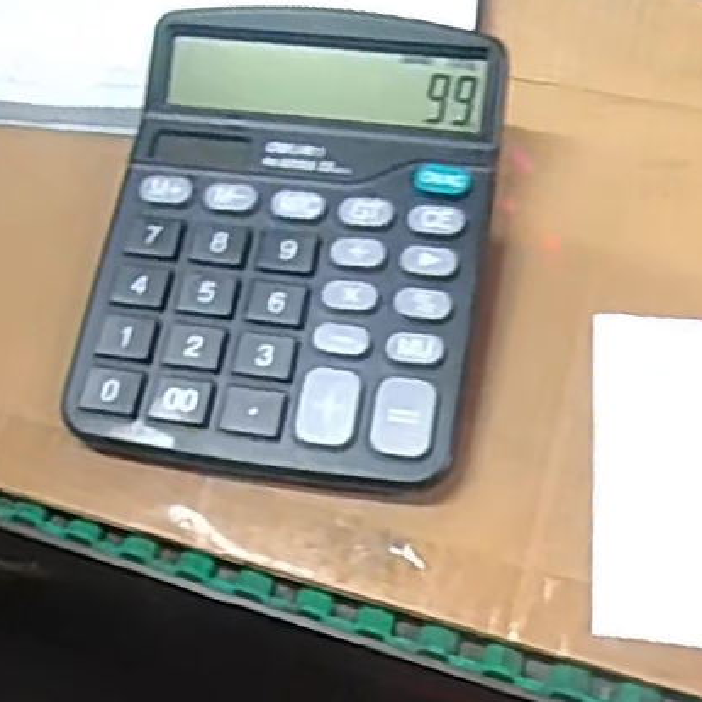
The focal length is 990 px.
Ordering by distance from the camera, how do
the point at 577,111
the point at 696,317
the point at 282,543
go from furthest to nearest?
the point at 577,111
the point at 696,317
the point at 282,543

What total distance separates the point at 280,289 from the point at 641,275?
11.4 cm

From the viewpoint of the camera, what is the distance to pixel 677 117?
1.119 ft

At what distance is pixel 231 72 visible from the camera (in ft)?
1.043

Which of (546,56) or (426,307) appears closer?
(426,307)

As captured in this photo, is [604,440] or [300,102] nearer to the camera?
[604,440]

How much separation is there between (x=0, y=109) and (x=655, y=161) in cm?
23.6

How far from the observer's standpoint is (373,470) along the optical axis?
274 millimetres

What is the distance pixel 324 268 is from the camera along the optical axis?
0.294 meters

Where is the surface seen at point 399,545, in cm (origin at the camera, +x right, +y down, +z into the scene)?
(1.3, 5.3, 27.5)

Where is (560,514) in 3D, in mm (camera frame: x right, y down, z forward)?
(58, 45, 275)

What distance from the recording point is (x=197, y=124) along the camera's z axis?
31.9 cm

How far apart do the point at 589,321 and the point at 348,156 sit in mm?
90

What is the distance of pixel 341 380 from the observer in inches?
11.07

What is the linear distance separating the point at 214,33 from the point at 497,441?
6.21 inches

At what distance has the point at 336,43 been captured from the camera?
0.313 metres

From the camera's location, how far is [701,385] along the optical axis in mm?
293

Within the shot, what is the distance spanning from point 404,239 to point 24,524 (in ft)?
0.457

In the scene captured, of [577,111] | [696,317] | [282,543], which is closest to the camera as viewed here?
[282,543]

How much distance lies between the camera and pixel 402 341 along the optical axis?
0.931ft

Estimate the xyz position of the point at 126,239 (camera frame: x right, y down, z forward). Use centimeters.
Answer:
(-6.9, -3.4, 30.4)

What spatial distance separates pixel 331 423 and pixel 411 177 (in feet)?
0.265

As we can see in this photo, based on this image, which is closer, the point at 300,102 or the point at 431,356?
the point at 431,356
